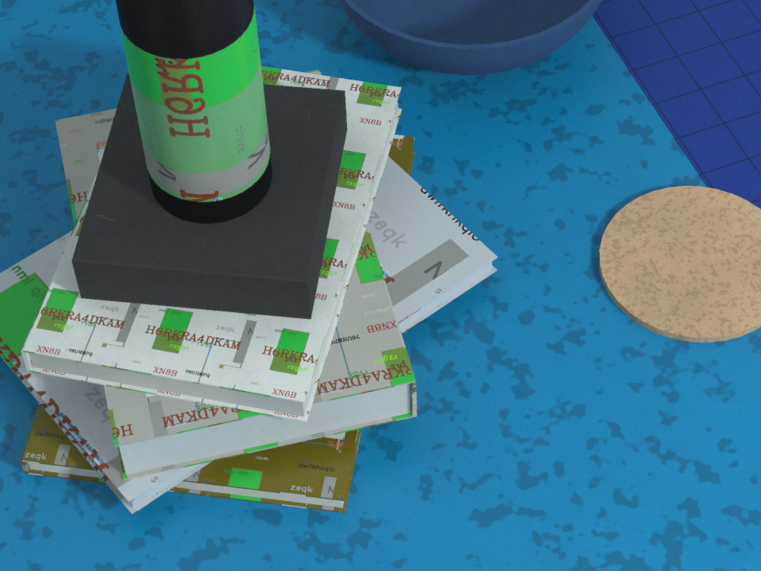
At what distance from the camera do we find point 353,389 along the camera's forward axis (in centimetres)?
80.2

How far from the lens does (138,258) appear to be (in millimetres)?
792

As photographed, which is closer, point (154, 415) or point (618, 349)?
point (154, 415)

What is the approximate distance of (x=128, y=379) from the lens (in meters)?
0.801

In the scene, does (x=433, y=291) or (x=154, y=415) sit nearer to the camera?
(x=154, y=415)

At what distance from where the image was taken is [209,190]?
78.5 centimetres

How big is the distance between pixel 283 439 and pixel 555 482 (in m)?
0.124

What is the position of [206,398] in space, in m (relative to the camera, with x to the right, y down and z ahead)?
(-0.076, 0.049, 0.799)

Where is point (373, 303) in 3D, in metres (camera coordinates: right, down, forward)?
(-0.003, 0.008, 0.830)

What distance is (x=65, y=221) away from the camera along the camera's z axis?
0.930 meters

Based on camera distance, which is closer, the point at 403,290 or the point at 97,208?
the point at 97,208

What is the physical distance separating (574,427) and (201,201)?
0.666ft

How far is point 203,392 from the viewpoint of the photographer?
2.611 ft

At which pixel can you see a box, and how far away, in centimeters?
[224, 254], 79.2 centimeters

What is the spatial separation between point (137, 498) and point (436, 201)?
0.212 m

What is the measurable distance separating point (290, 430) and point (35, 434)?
4.74 inches

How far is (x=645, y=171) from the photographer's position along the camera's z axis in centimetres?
94.0

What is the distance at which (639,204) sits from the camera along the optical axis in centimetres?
92.1
